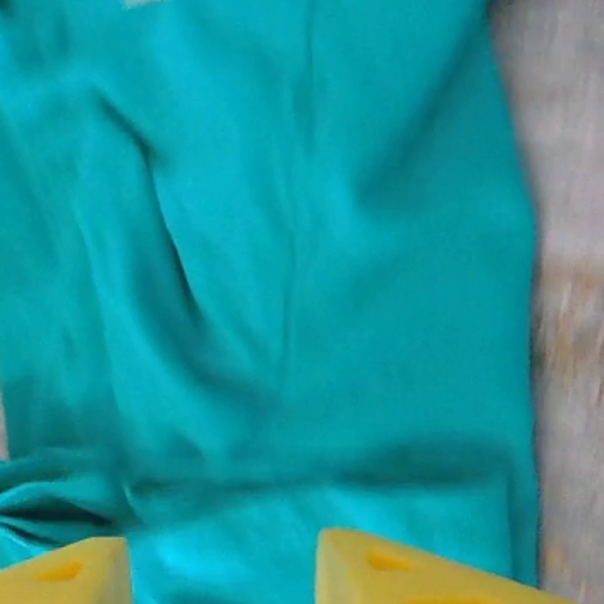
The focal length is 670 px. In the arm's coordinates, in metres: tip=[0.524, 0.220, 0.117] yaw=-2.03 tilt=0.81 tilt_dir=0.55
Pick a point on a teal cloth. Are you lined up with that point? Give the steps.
Teal cloth: at (258, 217)
Spot straight below the gripper: (477, 441)
Offset right in the picture ≈ -0.064 m
Offset up in the picture ≈ 0.059 m
Picture right, in the arm's axes = (cos(yaw), sin(yaw)) = (cos(-2.03), sin(-2.03)) = (-0.443, -0.896)
Picture up, in the arm's axes = (-sin(yaw), cos(yaw)) = (0.896, -0.443)
Move = offset right × picture right + offset up × picture up = -0.064 × (-0.443, -0.896) + 0.059 × (0.896, -0.443) = (0.081, 0.031) m
New position = tip + move = (0.524, 0.220) + (0.081, 0.031) = (0.605, 0.251) m
Length of the move = √(0.081² + 0.031²) = 0.087 m
Lined up (within 0.02 m)? 0.087 ≥ 0.02, so no
